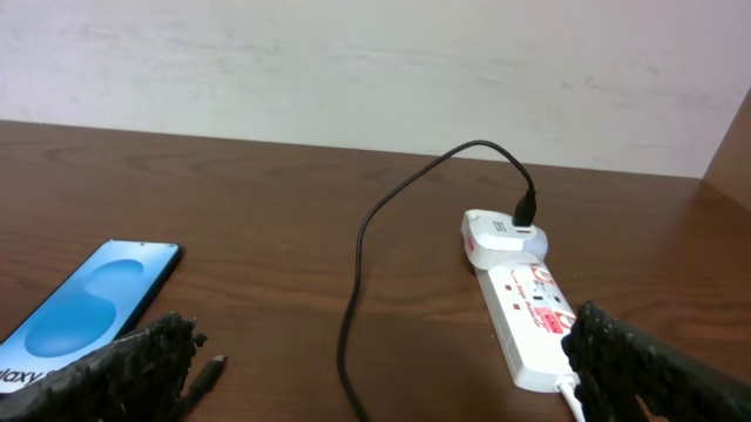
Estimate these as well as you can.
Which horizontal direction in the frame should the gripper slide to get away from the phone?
right
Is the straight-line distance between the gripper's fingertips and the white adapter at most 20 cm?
nope
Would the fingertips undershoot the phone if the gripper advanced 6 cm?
yep
